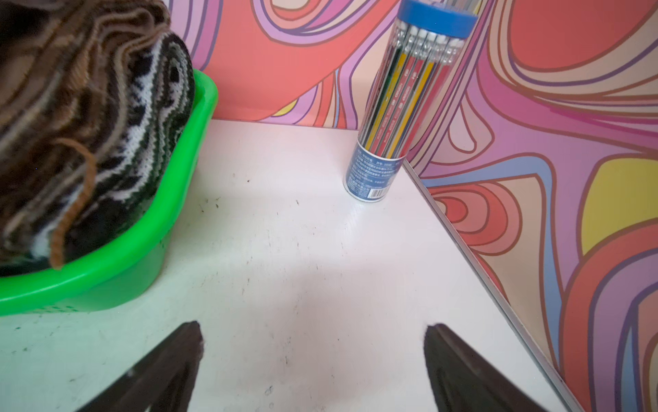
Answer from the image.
Ignoring sideways offset, the knit cloth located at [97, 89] is ahead of the fingertips along the approach axis by nine centimetres.
Centering the claw on the knit cloth means moving it thirteen centimetres to the left and eight centimetres up.
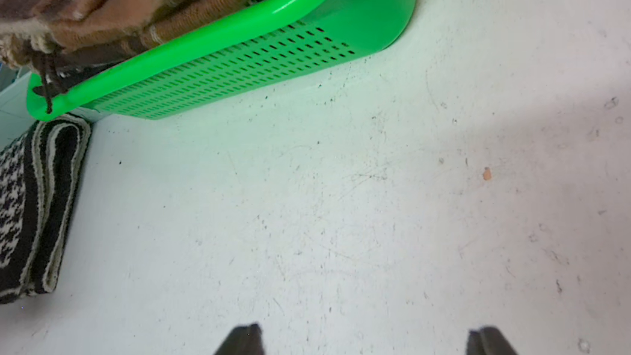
Ignoring sideways offset, the bright green basket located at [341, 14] is ahead of the fingertips along the approach axis by fifteen centimetres.
Centering the claw on the bright green basket means moving it two centimetres to the left and four centimetres up.
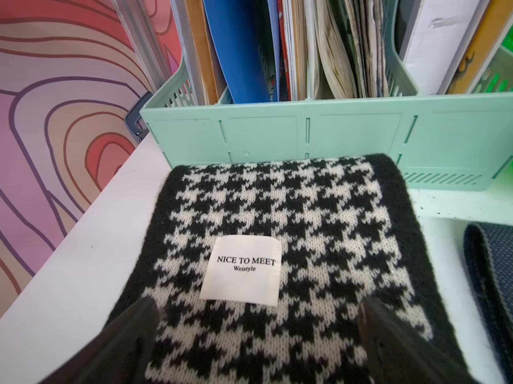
Ignoring sideways offset, the mint-green file organizer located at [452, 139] is ahead of the fingertips along the approach axis by eleven centimetres.
Centering the claw on the cloth located at [333, 205] means moving it six centimetres to the right and one centimetre up.
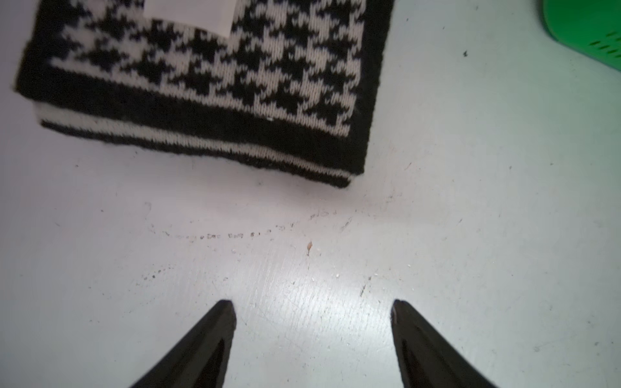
Ignoring sideways offset, the small label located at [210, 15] is ahead of the fingertips along the approach axis by nine centimetres.
Centering the claw on the green basket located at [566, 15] means moving it nineteen centimetres to the right and twelve centimetres up.
